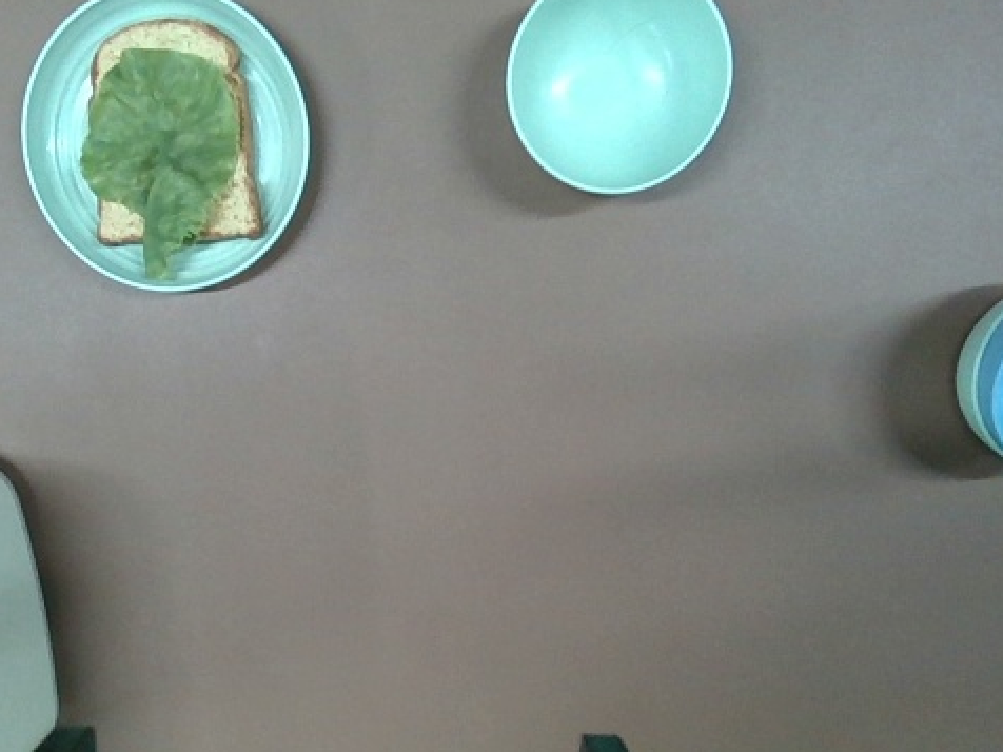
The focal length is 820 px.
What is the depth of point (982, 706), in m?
0.612
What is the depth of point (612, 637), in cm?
62.3
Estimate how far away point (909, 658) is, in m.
0.609
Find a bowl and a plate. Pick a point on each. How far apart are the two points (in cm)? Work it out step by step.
Bowl: pixel (620, 70), depth ≈ 53.0 cm
Plate: pixel (57, 83), depth ≈ 55.6 cm
Gap in the image plane ≈ 37.8 cm
Depth gap = 55.6 − 53.0 = 2.6 cm
Total distance = √(gap in the image plane² + depth gap²) = √(37.8² + 2.6²) = 37.9 cm
